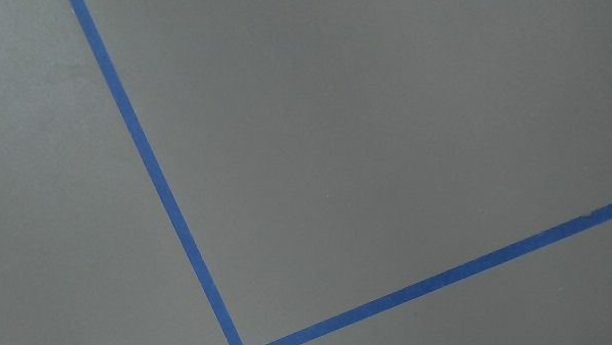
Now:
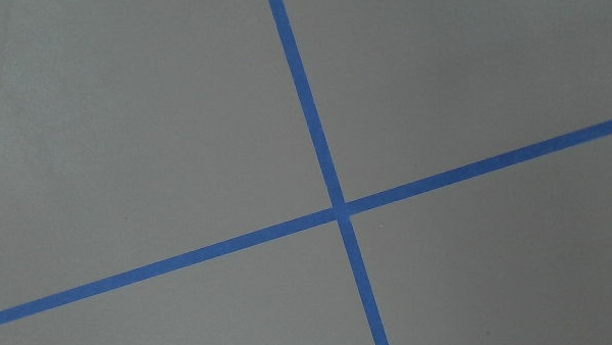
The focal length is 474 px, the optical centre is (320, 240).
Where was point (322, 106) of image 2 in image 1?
[211, 260]
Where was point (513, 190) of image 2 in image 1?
[413, 326]
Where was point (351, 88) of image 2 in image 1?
[236, 240]
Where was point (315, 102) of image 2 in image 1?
[204, 257]
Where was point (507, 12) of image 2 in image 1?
[383, 147]
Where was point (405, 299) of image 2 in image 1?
out of view
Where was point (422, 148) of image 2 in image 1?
[315, 292]
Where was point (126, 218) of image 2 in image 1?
out of view
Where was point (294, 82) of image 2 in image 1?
[180, 240]
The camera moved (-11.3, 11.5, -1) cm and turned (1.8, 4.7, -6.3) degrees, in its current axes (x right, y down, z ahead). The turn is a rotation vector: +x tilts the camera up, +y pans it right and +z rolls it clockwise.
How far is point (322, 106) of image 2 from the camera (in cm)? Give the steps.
In image 1: (211, 260)
Lens distortion: small
With the camera's turn undone = (211, 260) rotated by (-1.8, -4.7, 6.3) degrees = (167, 261)
Parallax in x = 167 - 322 = -155 px
Pixels from centre = 167 - 320 = -153 px
Depth = (focal length * move right - pixels from centre * move ahead) / parallax = (474 * (-11.3) - (-153) * (-1)) / (-155) = (-5356.2 - 153) / (-155) = -5509.2 / (-155) = 35.5 cm
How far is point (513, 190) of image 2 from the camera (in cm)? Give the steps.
In image 1: (413, 326)
Lens distortion: small
With the camera's turn undone = (413, 326) rotated by (-1.8, -4.7, 6.3) degrees = (363, 348)
Parallax in y = 348 - 190 = 158 px
Pixels from centre = 348 - 240 = 108 px
Depth = (focal length * move down - pixels from centre * move ahead) / parallax = (474 * 11.5 - 108 * (-1)) / 158 = (5451 - (-108)) / 158 = 5559 / 158 = 35.2 cm
